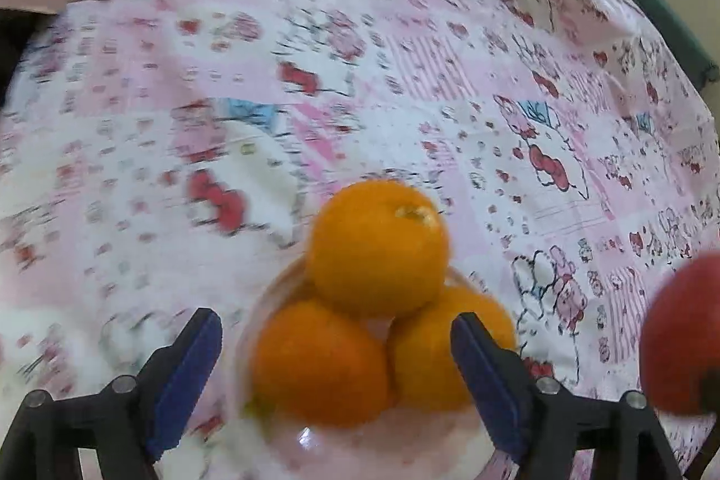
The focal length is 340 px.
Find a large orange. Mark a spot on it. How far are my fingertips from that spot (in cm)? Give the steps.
Where the fingertips would meet: pixel (334, 313), depth ≈ 13.1 cm
Large orange: pixel (377, 247), depth ≈ 16.6 cm
Ahead = object depth - fingertip depth = 16.6 - 13.1 = 3.5 cm
Right of the fingertips ≈ 2.1 cm
Down from the fingertips ≈ -2.3 cm
Distance = √(ahead² + right² + down²) = √(3.5² + 2.1² + (-2.3)²) = 4.7 cm
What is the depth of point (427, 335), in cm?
17.2
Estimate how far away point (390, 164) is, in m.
0.29
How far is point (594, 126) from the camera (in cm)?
37.3
